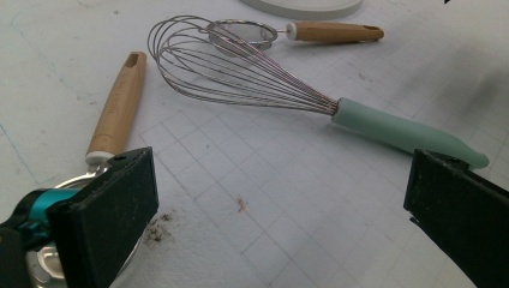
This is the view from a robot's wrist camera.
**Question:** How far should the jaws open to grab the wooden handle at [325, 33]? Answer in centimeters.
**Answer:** 2.0

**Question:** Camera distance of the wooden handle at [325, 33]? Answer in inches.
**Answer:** 10.9

